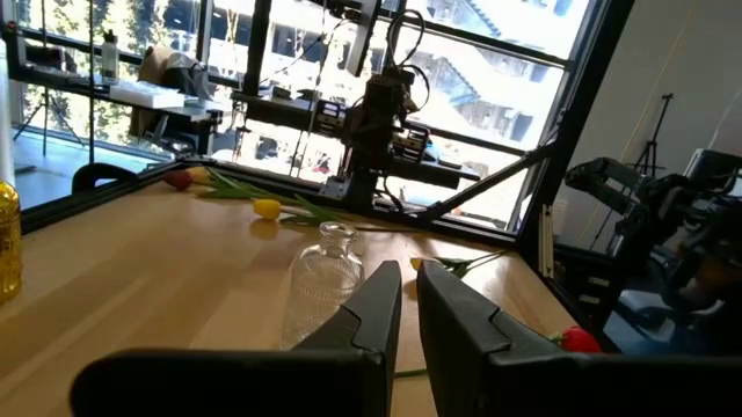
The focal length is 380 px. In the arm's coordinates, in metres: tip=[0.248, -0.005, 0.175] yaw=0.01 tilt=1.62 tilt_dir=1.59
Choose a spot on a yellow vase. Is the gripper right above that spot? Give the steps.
Yellow vase: pixel (8, 196)
Spot straight below the gripper: below the picture
Error right in the picture ≈ -0.296 m
Error up in the picture ≈ 0.195 m
Picture right, in the arm's axes = (cos(yaw), sin(yaw)) = (cos(0.01), sin(0.01)) = (1.000, 0.010)
Picture up, in the arm's axes = (-sin(yaw), cos(yaw)) = (-0.010, 1.000)
Move = error right × picture right + error up × picture up = -0.296 × (1.000, 0.010) + 0.195 × (-0.010, 1.000) = (-0.298, 0.192) m
Target = tip + move = (0.248, -0.005) + (-0.298, 0.192) = (-0.050, 0.187) m
Length of the move = √((-0.298)² + 0.192²) = 0.354 m
Lined up (within 0.02 m)? 0.354 ≥ 0.02, so no
